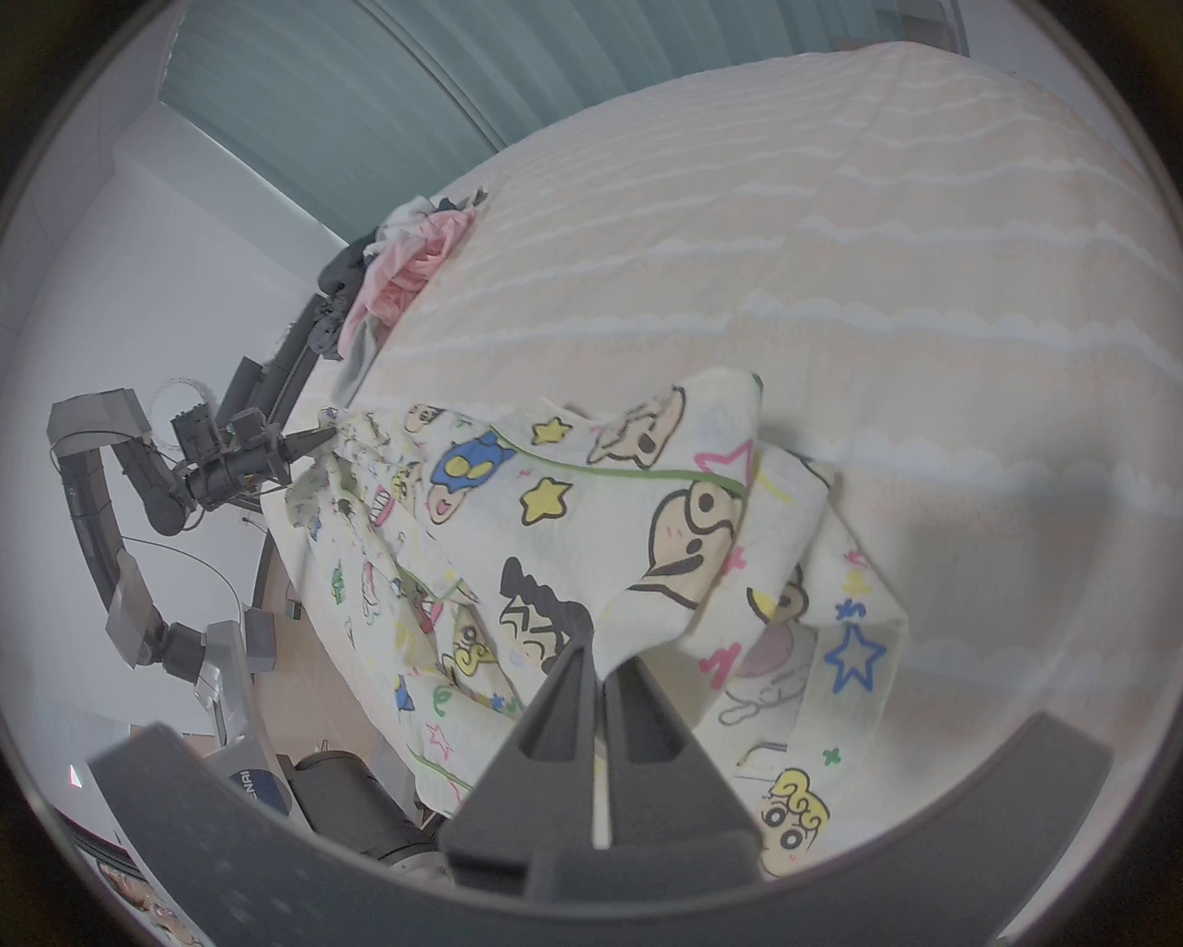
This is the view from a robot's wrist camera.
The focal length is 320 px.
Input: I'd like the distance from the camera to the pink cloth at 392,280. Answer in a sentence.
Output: It's about 431 mm away.
